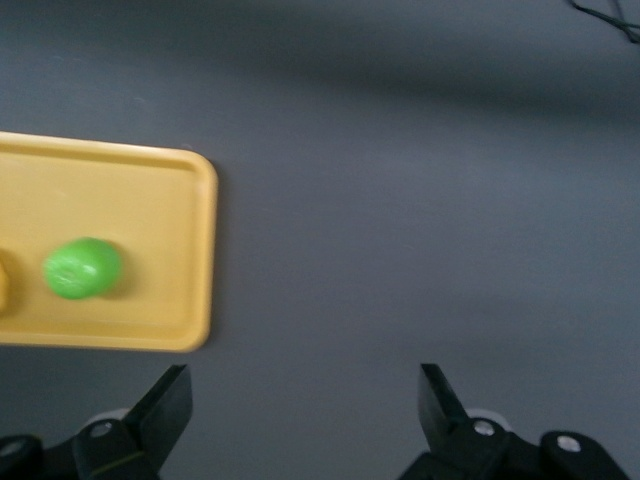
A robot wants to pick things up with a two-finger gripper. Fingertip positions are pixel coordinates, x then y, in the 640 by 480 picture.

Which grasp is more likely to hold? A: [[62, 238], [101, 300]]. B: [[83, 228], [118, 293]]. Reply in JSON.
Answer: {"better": "A", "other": "slips"}

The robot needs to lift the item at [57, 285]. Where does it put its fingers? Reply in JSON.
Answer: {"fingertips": [[67, 235], [102, 300]]}

